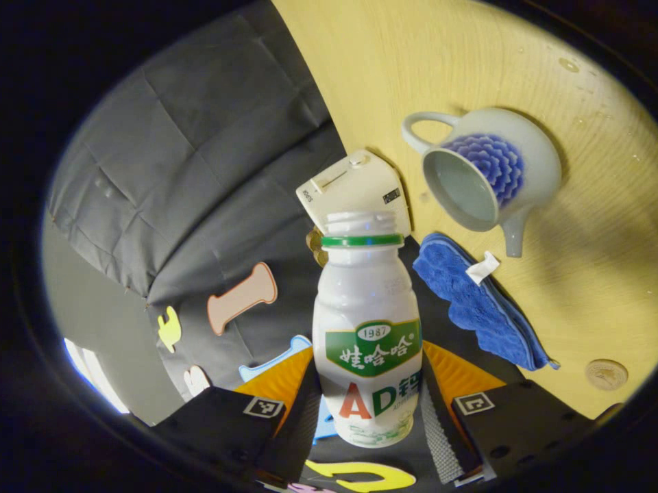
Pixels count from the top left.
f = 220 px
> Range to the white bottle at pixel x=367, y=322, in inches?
3.3 inches
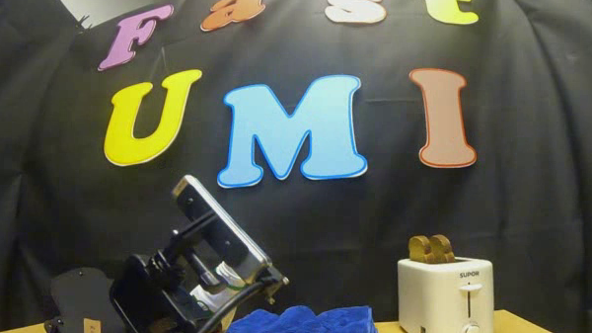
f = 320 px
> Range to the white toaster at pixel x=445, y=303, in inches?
15.2 inches
